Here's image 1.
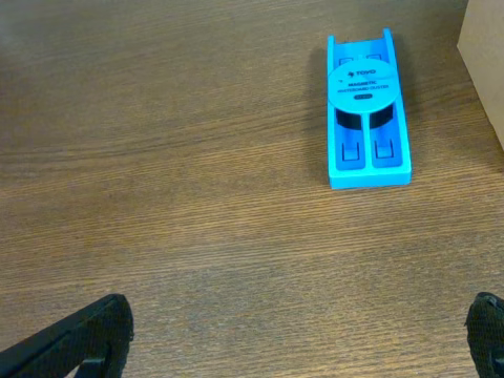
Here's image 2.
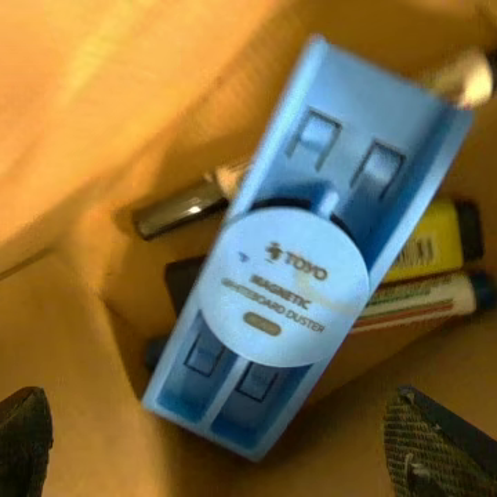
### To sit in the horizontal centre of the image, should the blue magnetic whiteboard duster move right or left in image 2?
left

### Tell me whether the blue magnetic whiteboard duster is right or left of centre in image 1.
right

